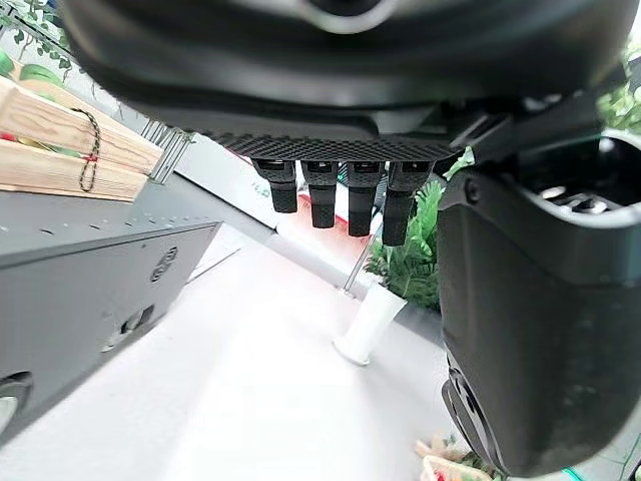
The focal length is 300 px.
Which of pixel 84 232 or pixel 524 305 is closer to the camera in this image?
pixel 524 305

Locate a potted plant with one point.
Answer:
(386, 290)

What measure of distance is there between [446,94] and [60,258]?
462mm

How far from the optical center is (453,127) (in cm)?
6.1

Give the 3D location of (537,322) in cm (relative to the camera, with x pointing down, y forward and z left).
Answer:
(1.5, 6.4, -4.1)

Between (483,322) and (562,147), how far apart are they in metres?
0.043

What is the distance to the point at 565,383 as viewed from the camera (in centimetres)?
6.5

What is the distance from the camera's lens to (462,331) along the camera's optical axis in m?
0.088

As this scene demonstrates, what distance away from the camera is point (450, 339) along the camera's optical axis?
9.8 centimetres

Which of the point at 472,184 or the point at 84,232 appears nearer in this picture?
the point at 472,184

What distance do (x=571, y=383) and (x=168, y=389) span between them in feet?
3.110

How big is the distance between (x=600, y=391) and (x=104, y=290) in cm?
61.2

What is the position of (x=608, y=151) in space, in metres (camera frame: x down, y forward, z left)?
(-0.020, 0.063, -0.056)

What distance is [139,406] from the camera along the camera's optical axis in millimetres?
708

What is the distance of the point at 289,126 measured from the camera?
61 mm

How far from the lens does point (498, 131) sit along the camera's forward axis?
0.201 ft

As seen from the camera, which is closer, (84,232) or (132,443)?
(84,232)

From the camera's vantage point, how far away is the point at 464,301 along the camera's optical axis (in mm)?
84
